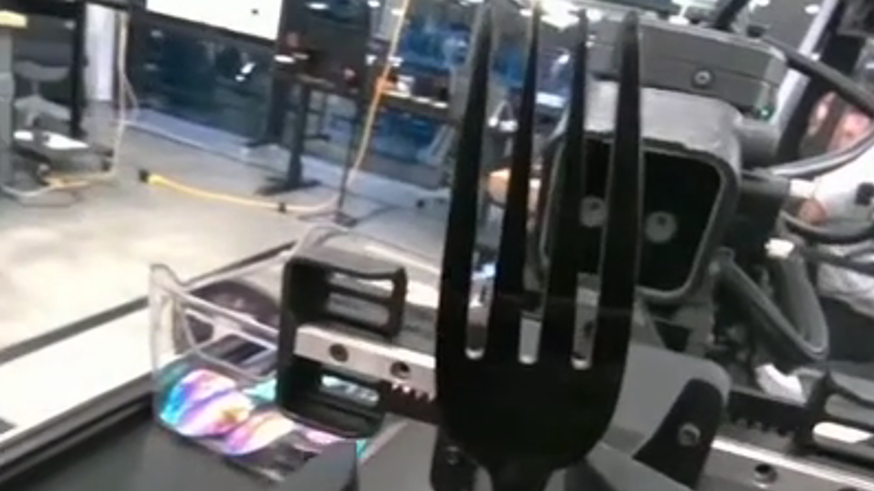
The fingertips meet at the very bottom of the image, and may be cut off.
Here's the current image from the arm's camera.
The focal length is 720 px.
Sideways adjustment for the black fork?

8 millimeters to the right

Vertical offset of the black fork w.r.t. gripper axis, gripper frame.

14 millimeters up

